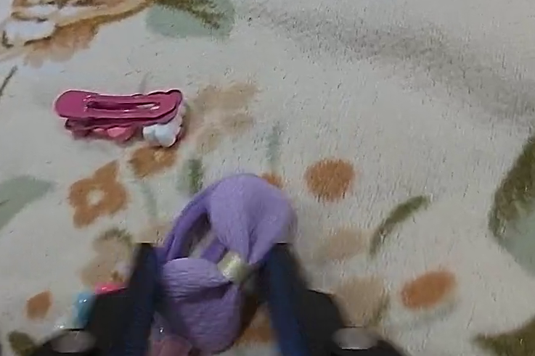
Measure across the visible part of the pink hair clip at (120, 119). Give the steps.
True size ≈ 1.8 cm
Opposite edges: (120, 95), (120, 141)
Apparent size = 141 - 95 = 46 px
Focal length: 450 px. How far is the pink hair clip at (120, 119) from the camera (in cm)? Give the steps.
Depth = focal length × true size / apparent size = 450 × 1.8 / 46 = 17.6 cm
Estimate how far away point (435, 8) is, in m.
0.138
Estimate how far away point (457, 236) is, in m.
0.102
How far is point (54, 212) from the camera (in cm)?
16.8
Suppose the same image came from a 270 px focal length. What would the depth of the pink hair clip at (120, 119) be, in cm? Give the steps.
Depth = focal length × true size / apparent size = 270 × 1.8 / 46 = 10.6 cm
